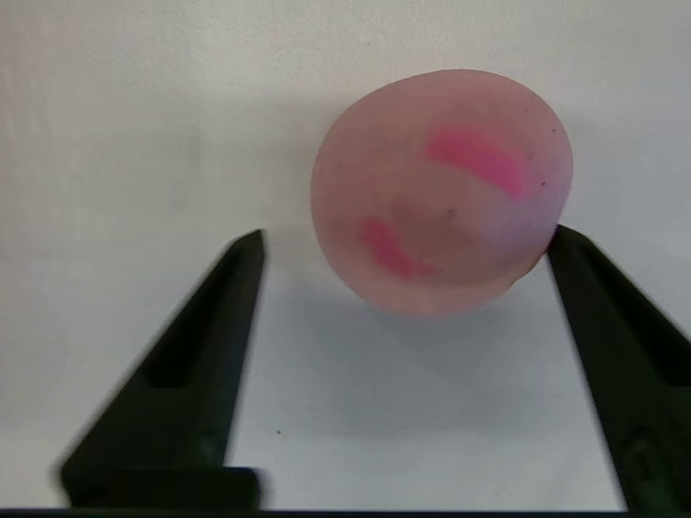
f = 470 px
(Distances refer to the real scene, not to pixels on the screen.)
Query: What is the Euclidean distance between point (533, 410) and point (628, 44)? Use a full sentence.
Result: The vector from point (533, 410) to point (628, 44) has a length of 0.134 m.
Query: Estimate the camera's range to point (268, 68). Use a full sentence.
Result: The estimated depth of point (268, 68) from the camera is 0.145 m.
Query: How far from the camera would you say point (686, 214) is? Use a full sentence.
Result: Point (686, 214) appears at a camera distance of 0.160 m.
